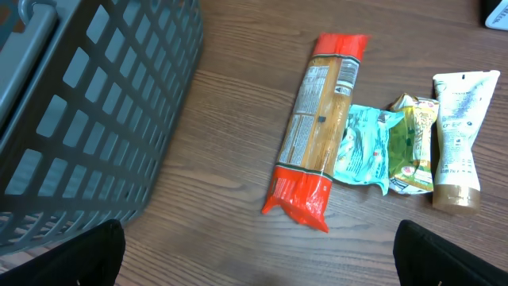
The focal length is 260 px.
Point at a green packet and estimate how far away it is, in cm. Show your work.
Pixel: (409, 133)
Endpoints: (408, 193), (415, 97)
Apparent size = √((415 - 408)² + (193 - 97)²) = 96 px
Real size ≈ 13.1 cm
Depth = focal length × real size / apparent size = 260 × 13.1 / 96 = 35.5 cm
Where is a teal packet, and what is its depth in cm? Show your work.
Pixel: (360, 169)
Endpoints: (359, 185), (376, 108)
Apparent size = √((376 - 359)² + (185 - 108)²) = 79 px
Real size ≈ 11.0 cm
Depth = focal length × real size / apparent size = 260 × 11.0 / 79 = 36.2 cm
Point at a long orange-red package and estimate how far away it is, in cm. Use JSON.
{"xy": [300, 185], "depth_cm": 32.6}
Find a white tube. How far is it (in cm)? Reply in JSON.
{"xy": [464, 88], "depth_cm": 37.3}
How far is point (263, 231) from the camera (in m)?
0.35
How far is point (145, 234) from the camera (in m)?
0.36
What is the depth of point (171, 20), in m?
0.28
